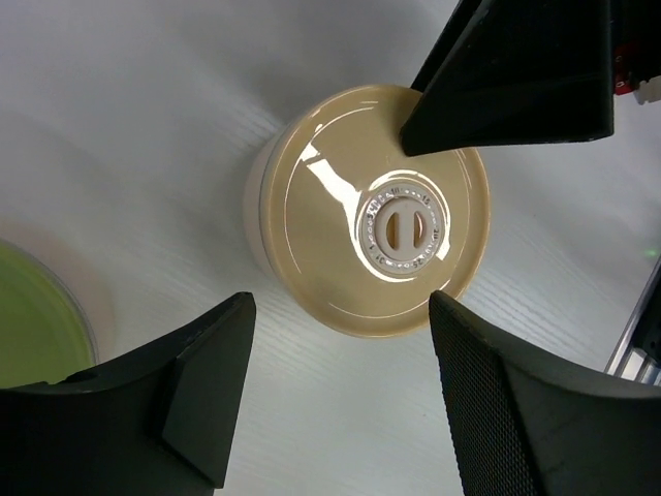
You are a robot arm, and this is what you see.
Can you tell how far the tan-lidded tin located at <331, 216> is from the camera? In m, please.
~0.175 m
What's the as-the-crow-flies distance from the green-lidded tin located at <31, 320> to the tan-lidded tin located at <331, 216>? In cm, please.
~11.6 cm
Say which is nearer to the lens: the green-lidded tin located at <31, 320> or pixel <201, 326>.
pixel <201, 326>
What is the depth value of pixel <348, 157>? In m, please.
~0.176 m
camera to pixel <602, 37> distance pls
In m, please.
~0.126 m
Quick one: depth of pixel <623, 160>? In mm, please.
~343 mm
